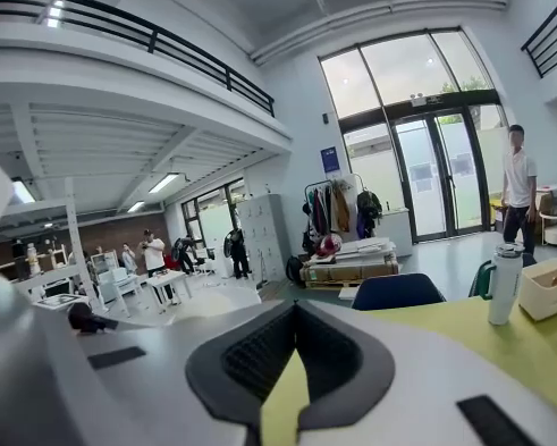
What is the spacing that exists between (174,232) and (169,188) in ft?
5.397

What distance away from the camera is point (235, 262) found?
433.5cm

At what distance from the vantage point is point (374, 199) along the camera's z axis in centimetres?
247.2

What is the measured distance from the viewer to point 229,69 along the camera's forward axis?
227.8cm

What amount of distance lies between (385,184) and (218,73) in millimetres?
3506

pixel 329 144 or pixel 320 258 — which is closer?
pixel 320 258

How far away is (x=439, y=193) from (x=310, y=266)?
2.793 m

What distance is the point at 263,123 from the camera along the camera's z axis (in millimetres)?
2584

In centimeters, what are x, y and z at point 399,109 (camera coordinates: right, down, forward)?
(225.9, -218.3, 240.5)

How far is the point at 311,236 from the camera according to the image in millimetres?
2954

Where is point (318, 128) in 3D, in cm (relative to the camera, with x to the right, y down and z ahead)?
(75.7, -187.7, 307.0)

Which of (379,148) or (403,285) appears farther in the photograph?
(379,148)

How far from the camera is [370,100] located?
2656mm

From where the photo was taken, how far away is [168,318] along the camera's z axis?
2799 mm

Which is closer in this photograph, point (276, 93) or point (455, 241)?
point (455, 241)

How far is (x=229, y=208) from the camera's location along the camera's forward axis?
4.894m

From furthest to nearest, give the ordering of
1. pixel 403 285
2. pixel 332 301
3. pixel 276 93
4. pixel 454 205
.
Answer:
pixel 276 93 > pixel 454 205 > pixel 332 301 > pixel 403 285

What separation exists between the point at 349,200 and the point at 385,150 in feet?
4.321

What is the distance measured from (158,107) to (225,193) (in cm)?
365.2

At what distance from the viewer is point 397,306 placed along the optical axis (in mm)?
561

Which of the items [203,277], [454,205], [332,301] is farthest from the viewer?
[203,277]

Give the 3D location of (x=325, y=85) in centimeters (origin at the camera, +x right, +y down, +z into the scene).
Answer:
(88.9, -283.4, 285.8)

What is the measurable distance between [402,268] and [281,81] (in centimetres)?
448.4
